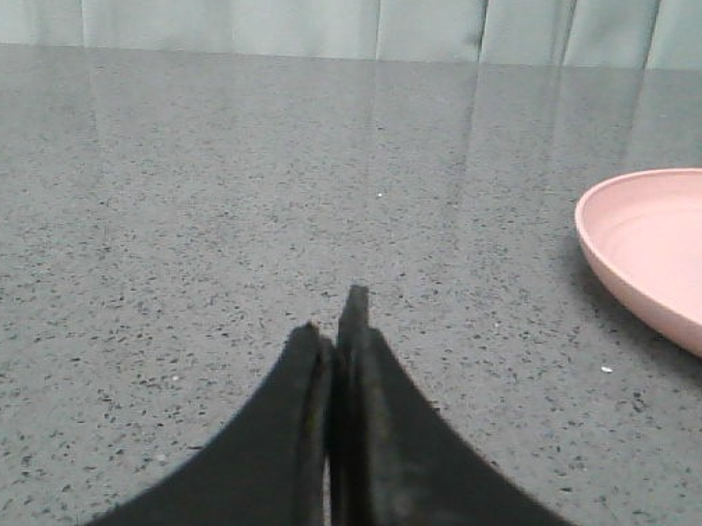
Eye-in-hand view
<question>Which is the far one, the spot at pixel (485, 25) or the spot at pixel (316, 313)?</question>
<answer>The spot at pixel (485, 25)</answer>
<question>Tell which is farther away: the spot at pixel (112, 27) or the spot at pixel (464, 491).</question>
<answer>The spot at pixel (112, 27)</answer>
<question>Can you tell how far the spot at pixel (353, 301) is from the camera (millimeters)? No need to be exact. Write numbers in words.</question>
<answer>One hundred twenty-three millimetres</answer>
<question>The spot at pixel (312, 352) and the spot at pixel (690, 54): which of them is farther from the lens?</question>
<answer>The spot at pixel (690, 54)</answer>
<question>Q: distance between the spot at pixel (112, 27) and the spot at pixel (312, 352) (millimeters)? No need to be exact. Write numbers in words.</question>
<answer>Seven hundred nineteen millimetres</answer>
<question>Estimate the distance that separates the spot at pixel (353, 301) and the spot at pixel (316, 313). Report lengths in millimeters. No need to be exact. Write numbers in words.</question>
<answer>One hundred sixty-five millimetres</answer>
